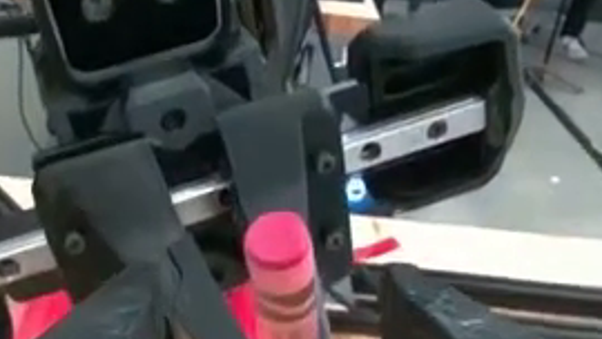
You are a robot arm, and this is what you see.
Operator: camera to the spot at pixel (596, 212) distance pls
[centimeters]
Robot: Looks like 274.4 centimeters.
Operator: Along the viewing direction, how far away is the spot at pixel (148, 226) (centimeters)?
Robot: The depth is 15.7 centimeters.
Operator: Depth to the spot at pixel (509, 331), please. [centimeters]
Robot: It's 8.5 centimeters away.
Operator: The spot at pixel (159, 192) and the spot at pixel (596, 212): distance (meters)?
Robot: Close to 2.807 meters.
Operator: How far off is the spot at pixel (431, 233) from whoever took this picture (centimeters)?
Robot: I'd estimate 71.8 centimeters.
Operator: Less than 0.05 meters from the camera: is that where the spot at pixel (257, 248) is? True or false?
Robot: false
